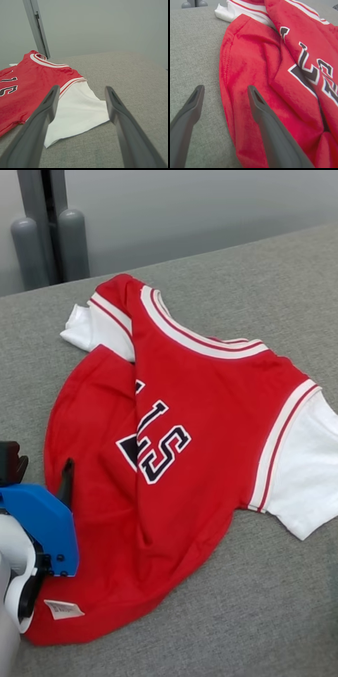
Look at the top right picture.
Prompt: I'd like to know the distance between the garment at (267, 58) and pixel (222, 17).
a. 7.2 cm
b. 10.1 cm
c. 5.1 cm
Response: b

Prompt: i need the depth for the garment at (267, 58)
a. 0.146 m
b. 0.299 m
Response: a

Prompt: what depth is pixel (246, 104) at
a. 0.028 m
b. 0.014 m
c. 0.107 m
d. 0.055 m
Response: c

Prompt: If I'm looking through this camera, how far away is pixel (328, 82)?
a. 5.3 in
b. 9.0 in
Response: a

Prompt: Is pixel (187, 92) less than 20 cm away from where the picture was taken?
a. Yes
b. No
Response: a

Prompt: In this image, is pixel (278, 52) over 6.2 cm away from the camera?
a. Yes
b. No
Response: a

